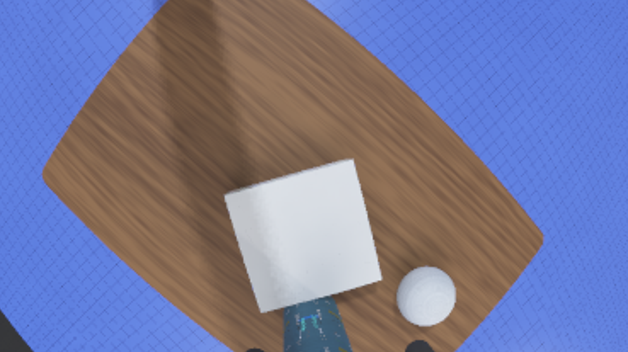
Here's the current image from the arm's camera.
1. Is the point at (x=627, y=0) more in the foreground than the point at (x=307, y=193)? True or false?
false
2. Could you estimate how far the box located at (x=305, y=235) is from the camera? Answer in cm. Answer in a sentence.
The distance from the camera to the box located at (x=305, y=235) is 29.7 centimeters.
3. Depth to the point at (x=356, y=17), please. Answer in cm. Answer in a sentence.
The point at (x=356, y=17) sits 32.9 centimeters from the camera.
4. Quick one: depth of the ball located at (x=426, y=296)? Answer in cm. Answer in a sentence.
Along the camera's viewing axis, the ball located at (x=426, y=296) is 29.3 centimeters out.
